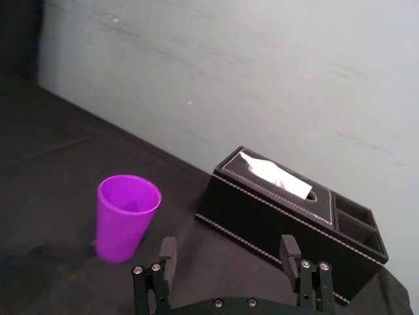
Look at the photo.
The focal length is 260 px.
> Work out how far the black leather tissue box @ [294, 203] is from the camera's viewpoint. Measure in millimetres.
343 millimetres
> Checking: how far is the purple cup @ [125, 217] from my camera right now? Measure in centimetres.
24.4 centimetres
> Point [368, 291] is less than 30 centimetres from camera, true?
no
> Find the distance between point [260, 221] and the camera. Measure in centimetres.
35.0 centimetres
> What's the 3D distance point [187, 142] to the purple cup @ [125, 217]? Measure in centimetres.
59.1 centimetres
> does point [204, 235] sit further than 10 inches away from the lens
yes
